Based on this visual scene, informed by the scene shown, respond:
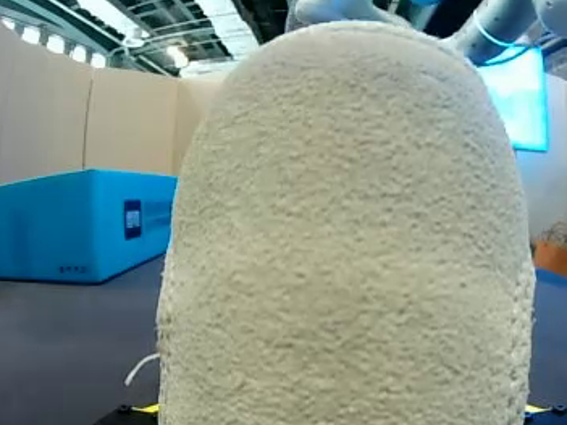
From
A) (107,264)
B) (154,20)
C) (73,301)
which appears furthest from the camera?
(154,20)

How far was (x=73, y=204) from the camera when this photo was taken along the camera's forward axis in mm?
375

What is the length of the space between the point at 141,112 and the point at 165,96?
0.822 feet

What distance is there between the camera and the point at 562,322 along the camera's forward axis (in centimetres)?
21.7

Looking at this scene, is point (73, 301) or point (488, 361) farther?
point (73, 301)

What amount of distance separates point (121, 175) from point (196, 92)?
2478mm

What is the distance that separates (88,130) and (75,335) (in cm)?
243.4

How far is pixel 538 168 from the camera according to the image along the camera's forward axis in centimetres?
182.1

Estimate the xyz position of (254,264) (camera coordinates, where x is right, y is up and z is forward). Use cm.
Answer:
(-0.4, -0.7, 4.5)

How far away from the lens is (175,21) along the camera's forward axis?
4901 mm

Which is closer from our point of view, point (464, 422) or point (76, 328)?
point (464, 422)

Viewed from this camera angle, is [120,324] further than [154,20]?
No

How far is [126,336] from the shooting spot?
233 millimetres

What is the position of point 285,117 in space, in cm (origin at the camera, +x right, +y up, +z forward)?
(0.0, 1.4, 5.1)

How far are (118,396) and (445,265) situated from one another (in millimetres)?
182

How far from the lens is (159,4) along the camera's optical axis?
4.524 m

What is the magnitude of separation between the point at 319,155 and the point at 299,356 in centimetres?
2.7

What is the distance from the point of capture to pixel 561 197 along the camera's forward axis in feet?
6.045

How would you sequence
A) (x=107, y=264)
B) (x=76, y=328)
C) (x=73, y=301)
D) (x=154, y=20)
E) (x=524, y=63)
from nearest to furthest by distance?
(x=76, y=328) < (x=73, y=301) < (x=107, y=264) < (x=524, y=63) < (x=154, y=20)

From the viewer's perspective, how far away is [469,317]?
0.039 meters

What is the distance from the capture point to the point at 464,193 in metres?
0.045

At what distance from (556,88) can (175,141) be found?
299.9 centimetres

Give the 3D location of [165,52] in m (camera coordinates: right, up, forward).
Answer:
(-2.229, 2.932, 5.508)
